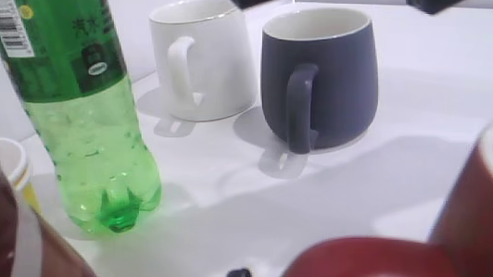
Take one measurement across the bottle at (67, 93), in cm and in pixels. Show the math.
Physical size ~ 5.6 cm
Opposite edges: (27, 111), (125, 69)
Size in the image = sqrt((125 - 27)**2 + (111 - 69)**2) = 107 px
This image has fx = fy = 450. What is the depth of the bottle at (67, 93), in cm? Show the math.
Depth = focal length * physical size / size in the image = 450 * 5.6 / 107 = 23.6 cm
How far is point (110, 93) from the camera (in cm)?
25.2
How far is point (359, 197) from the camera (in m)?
0.292
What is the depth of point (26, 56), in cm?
22.5
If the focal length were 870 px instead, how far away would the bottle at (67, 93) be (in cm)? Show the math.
Depth = focal length * physical size / size in the image = 870 * 5.6 / 107 = 45.5 cm
